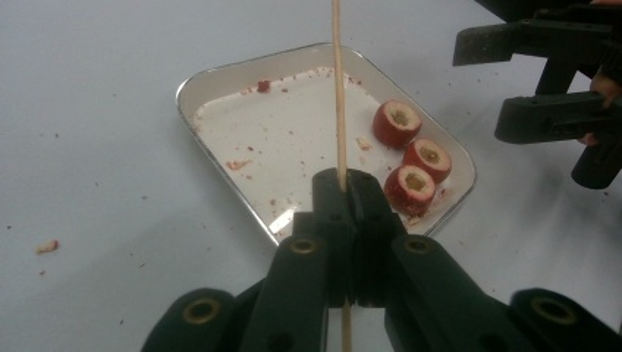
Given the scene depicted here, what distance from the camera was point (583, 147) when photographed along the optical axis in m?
0.304

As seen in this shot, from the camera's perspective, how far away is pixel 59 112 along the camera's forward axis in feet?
0.537

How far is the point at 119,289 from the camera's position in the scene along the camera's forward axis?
0.126 metres

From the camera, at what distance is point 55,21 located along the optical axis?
198mm

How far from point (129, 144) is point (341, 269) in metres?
0.141

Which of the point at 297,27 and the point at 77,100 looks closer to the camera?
the point at 77,100

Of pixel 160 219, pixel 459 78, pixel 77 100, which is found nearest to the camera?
pixel 160 219

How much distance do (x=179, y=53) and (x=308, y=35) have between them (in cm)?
11.3

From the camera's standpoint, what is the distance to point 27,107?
16.0 cm

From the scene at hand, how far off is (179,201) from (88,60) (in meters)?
0.112

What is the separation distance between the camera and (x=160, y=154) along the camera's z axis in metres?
0.166

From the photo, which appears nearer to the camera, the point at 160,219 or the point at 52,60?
the point at 160,219

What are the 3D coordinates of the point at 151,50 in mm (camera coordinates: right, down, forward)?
(-104, -83, 209)

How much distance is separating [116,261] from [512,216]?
0.238m

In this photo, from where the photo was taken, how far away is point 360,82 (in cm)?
24.8

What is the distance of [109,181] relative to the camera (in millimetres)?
150

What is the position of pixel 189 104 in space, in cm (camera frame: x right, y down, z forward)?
(-6.8, -4.0, 17.9)
